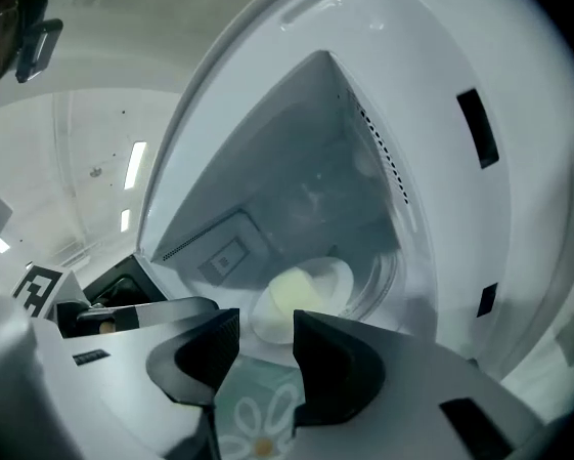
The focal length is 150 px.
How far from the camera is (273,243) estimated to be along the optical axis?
1.251 feet

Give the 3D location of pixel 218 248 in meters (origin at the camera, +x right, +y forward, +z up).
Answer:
(-0.138, 0.290, -0.037)

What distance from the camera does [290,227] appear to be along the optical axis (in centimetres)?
35.0

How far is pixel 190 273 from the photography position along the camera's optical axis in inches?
8.89

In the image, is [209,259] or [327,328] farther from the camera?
[209,259]

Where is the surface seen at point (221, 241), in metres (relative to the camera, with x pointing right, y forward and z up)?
(-0.135, 0.300, -0.023)

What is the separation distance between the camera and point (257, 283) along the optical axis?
0.320 meters

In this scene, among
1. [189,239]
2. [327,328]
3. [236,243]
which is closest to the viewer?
[327,328]

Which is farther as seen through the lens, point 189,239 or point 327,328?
point 189,239

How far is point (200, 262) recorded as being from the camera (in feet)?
0.810

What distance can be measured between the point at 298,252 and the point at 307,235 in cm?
4.6

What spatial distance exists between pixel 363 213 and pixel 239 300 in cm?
28.8

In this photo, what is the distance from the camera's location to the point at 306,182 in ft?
0.954

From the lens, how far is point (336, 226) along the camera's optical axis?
0.302 meters

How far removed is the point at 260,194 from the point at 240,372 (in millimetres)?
353

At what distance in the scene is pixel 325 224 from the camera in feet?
1.024

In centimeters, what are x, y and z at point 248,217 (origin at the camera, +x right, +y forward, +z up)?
(-9.5, 36.7, 3.0)

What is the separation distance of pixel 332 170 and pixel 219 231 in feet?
0.813

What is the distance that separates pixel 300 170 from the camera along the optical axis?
0.282 m

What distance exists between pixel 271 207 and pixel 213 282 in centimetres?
20.0

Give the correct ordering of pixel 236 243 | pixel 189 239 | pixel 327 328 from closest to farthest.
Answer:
1. pixel 327 328
2. pixel 189 239
3. pixel 236 243

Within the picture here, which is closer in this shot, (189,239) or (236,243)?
(189,239)

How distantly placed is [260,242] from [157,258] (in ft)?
0.757
